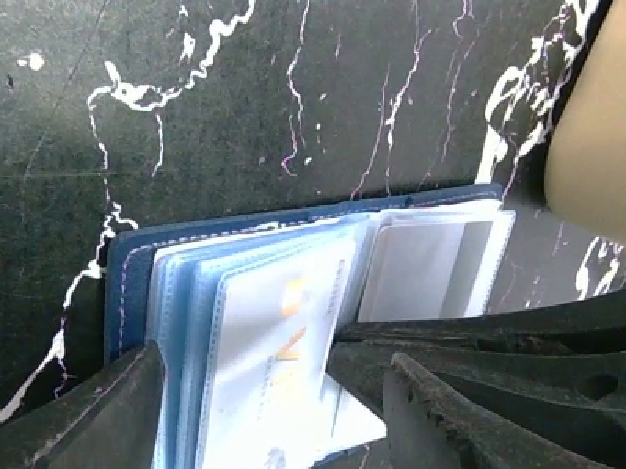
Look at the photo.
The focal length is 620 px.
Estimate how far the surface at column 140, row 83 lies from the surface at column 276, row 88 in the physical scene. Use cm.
3.6

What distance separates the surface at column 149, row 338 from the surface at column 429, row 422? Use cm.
7.0

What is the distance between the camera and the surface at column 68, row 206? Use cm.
12.2

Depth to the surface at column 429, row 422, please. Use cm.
10.0

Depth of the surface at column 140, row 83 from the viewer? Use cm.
12.4

